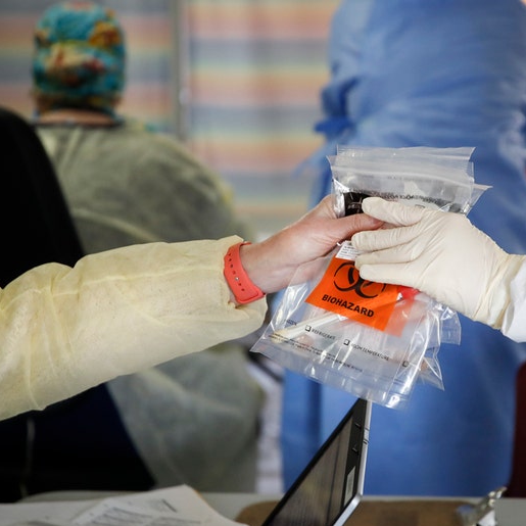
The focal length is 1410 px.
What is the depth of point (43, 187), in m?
1.725
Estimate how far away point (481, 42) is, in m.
1.846
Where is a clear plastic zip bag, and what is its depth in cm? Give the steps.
Position in the image: (369, 311)
Edge pixels: (340, 388), (420, 147)
Apparent span = sqrt((420 - 340)**2 + (388 - 147)**2) = 254 px
True span ~ 23.0 cm
Distance = focal length * true span / apparent span = 1410 * 23.0 / 254 = 127.7 cm
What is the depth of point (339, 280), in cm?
129.5
